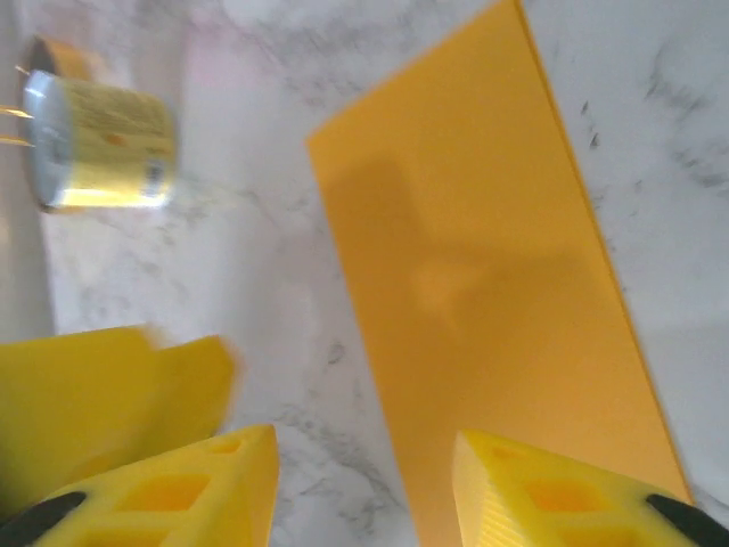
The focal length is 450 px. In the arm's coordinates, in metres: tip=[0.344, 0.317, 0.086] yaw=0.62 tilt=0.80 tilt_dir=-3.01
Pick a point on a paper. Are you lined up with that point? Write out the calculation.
Paper: at (491, 296)
Where the gripper would land if lowered vertically: (517, 373)
Error right in the picture ≈ -0.011 m
Error up in the picture ≈ 0.025 m
Picture right, in the arm's axes = (cos(yaw), sin(yaw)) = (cos(0.62), sin(0.62)) = (0.814, 0.581)
Picture up, in the arm's axes = (-sin(yaw), cos(yaw)) = (-0.581, 0.814)
Move = error right × picture right + error up × picture up = -0.011 × (0.814, 0.581) + 0.025 × (-0.581, 0.814) = (-0.023, 0.014) m
New position = tip + move = (0.344, 0.317) + (-0.023, 0.014) = (0.321, 0.331) m
Length of the move = √((-0.023)² + 0.014²) = 0.027 m
Lined up (within 0.02 m)? 0.027 ≥ 0.02, so no
